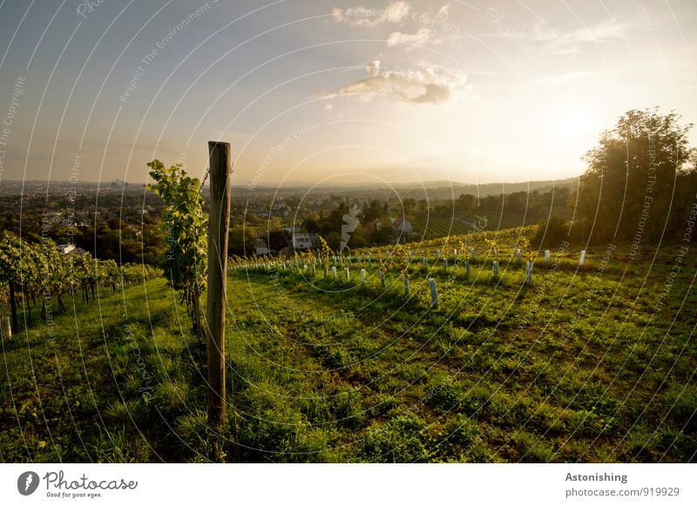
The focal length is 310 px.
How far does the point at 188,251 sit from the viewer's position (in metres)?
9.11

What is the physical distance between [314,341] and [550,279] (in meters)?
10.7

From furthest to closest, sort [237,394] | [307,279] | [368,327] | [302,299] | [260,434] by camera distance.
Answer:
1. [307,279]
2. [302,299]
3. [368,327]
4. [237,394]
5. [260,434]

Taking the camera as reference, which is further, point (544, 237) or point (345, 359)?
point (544, 237)

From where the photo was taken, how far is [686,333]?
312 inches

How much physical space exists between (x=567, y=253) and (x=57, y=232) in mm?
29865

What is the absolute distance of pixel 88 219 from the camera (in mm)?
8273

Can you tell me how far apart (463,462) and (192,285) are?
8357 millimetres

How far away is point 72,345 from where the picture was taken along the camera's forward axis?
30.5 feet

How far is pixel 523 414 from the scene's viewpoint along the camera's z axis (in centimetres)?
545

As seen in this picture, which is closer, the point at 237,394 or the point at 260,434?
the point at 260,434

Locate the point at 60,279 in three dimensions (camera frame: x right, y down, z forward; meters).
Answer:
(-15.41, 1.45, 16.78)

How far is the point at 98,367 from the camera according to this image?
7391 millimetres

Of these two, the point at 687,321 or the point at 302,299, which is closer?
the point at 687,321

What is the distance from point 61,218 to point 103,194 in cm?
138

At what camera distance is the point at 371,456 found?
4.69 metres

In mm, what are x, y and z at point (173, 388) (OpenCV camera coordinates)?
(-3288, 2558, 5902)

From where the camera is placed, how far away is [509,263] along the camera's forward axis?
16594 millimetres

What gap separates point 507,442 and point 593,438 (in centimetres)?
134

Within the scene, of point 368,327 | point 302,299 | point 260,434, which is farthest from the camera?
point 302,299

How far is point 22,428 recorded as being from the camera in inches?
209

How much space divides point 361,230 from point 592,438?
25146 mm

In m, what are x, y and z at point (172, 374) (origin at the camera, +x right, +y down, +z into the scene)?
(-3.79, 2.60, 6.74)
